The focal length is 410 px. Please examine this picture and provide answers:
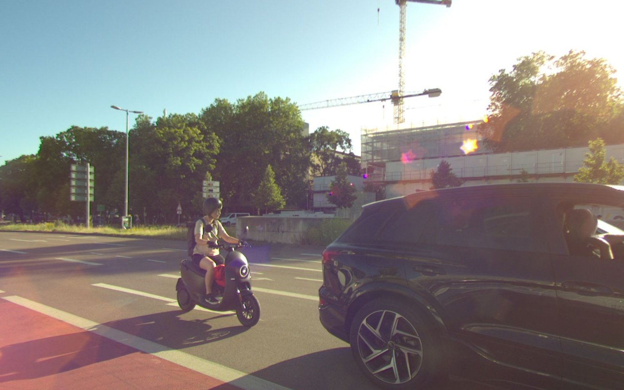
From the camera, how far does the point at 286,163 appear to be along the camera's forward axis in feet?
259

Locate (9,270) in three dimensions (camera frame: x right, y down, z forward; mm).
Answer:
(-8316, 2010, 10785)

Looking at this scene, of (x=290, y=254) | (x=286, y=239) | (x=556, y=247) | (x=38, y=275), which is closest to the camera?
(x=556, y=247)

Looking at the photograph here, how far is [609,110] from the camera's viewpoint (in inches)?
2002

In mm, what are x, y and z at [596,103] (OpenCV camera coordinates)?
(31469, -9816, 48181)

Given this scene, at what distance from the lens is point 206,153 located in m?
63.5

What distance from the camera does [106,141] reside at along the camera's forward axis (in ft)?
242

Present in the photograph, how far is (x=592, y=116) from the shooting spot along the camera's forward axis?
4838 centimetres

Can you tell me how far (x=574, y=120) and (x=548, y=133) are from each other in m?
4.19

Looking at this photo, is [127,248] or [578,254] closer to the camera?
[578,254]

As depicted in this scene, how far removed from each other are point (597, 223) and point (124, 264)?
1159cm

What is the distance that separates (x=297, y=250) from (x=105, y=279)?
758 cm

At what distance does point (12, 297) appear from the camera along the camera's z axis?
7098 mm

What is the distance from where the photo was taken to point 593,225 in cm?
341

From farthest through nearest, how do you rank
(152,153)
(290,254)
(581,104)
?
(152,153) > (581,104) > (290,254)

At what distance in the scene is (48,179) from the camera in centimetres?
7616

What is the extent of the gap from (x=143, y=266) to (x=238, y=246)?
7.14 metres

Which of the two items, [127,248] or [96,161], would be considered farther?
[96,161]

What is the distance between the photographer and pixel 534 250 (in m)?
2.86

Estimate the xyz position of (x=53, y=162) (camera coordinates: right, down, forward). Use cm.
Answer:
(-5012, -607, 7705)

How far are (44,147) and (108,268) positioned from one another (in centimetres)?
8112

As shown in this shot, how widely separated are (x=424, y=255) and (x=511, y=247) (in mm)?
589

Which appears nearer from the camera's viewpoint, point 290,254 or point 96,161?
point 290,254
